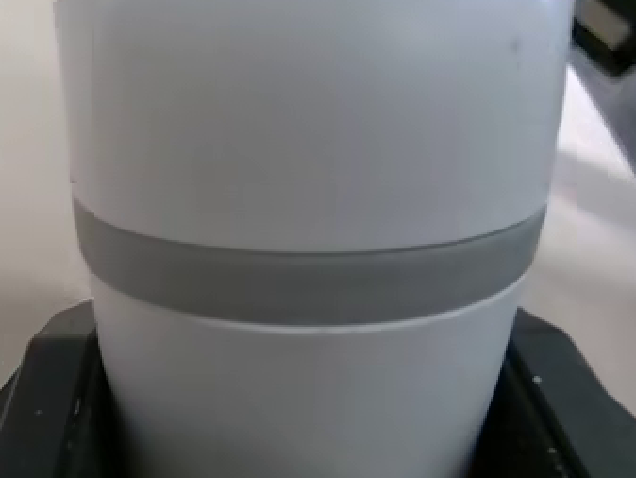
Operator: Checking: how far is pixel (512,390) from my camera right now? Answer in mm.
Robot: 71mm, roughly.
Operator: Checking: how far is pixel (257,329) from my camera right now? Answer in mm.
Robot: It's roughly 60mm from the lens.
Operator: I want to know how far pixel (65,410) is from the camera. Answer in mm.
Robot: It's roughly 64mm from the lens.
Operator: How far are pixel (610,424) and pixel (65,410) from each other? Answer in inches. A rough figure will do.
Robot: Roughly 2in.
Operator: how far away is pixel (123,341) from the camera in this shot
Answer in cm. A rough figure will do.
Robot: Its depth is about 6cm.
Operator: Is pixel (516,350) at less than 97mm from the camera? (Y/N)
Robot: Y
